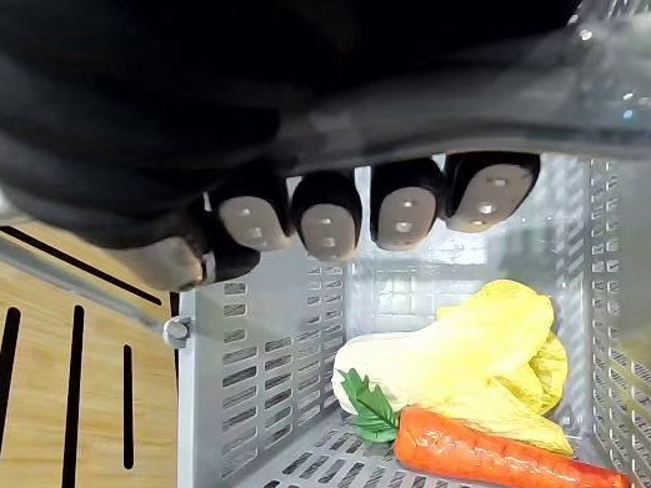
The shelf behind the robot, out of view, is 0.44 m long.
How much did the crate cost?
Can't tell from the photo.
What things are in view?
A black robotic hand with pale fingertips, a grey slotted crate, an orange carrot with a green leafy top, a yellow and white vegetable-like item, and a wooden surface with dark slots.
Compare the point at 327,363 with the point at 335,468: which one is closer to the camera?
The point at 335,468.
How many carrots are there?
One carrot.
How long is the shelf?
The shelf is 0.44 m long.
